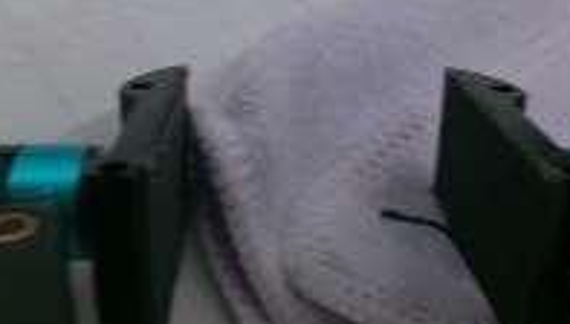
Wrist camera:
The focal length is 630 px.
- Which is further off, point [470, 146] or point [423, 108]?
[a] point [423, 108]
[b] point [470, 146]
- a
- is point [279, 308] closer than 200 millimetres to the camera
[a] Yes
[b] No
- a
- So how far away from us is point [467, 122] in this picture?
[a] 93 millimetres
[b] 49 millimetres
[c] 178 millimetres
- a
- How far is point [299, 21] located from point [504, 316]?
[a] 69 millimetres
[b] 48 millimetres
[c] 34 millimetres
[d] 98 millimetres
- a
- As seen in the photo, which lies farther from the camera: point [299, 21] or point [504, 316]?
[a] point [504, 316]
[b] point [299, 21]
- b
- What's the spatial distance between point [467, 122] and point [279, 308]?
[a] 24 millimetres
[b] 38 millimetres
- b
